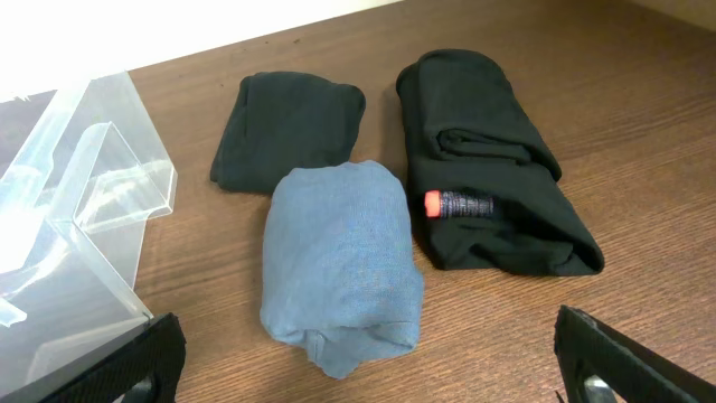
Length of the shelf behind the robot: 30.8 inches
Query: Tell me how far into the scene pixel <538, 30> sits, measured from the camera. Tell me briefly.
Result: 47.9 cm or so.
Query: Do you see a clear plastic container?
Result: Yes, there is a clear plastic container at the left side of the view.
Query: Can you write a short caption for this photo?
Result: Folded cloths on a wooden surface beside a clear plastic container.
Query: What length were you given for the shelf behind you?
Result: The shelf behind me is listed as 30.8 inches long.
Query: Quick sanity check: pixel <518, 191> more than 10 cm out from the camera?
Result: Yes.
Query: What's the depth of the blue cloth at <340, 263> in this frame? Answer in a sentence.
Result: That's 19.1 cm.
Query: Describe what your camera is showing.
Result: A blue cloth and two dark folded cloths lie on a brown wooden surface, with a small orange-ended cylindrical item resting on one of the dark cloths, a clear plastic container at the left, and dark gripper fingers at the bottom corners.
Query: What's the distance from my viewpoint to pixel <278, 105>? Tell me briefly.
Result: 30.7 cm or so.
